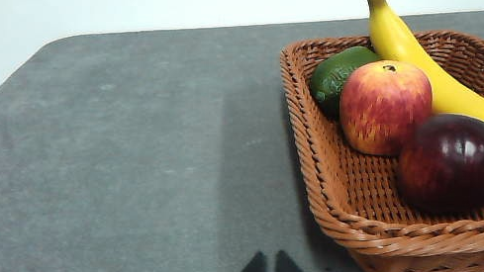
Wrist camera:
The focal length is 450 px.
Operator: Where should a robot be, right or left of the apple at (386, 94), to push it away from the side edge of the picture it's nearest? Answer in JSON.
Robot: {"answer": "right"}
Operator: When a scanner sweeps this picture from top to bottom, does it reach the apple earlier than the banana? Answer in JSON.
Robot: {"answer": "no"}
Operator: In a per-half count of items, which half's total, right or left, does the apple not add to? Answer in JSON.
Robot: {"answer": "left"}
